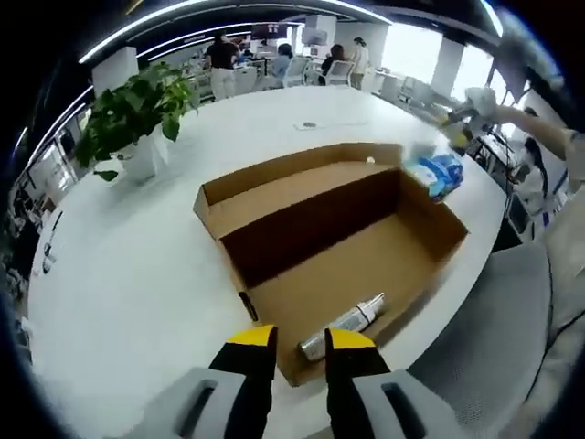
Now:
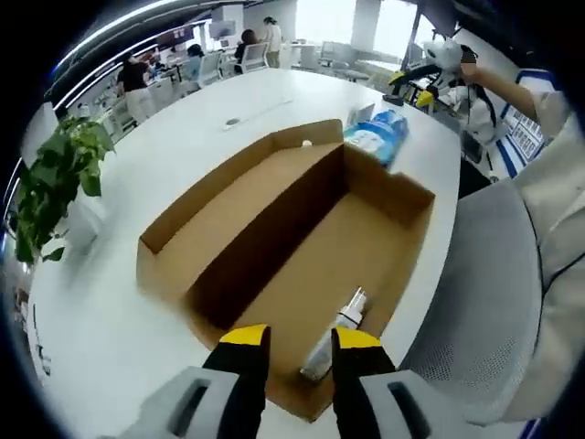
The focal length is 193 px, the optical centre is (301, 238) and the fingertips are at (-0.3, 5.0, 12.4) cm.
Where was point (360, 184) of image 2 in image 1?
[407, 209]
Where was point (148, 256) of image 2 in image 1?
[204, 203]
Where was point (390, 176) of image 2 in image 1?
[434, 205]
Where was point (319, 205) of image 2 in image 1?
[367, 214]
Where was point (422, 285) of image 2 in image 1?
[437, 313]
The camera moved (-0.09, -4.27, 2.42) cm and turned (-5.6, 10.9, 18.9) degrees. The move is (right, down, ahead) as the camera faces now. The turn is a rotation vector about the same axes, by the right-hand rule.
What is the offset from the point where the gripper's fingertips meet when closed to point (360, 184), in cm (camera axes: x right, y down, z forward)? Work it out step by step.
In image 1: (407, 209)
Lens distortion: too large to triangulate
Estimated depth ≈ 28.6 cm
Right of the camera ≈ 9.3 cm
Down from the camera ≈ -8.6 cm
From the fingertips = (right, down, depth) − fingertips = (9.3, -8.6, 28.6) − (-0.3, 5.0, 12.4) = (9.6, -13.6, 16.2) cm
Between the fingers? no
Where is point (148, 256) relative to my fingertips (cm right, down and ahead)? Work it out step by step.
In image 1: (204, 203)
Lens distortion: too large to triangulate
Estimated depth ≈ 19.8 cm
Right of the camera ≈ -20.5 cm
Down from the camera ≈ 2.3 cm
From the fingertips = (right, down, depth) − fingertips = (-20.5, 2.3, 19.8) − (-0.3, 5.0, 12.4) = (-20.2, -2.7, 7.4) cm
Between the fingers? no
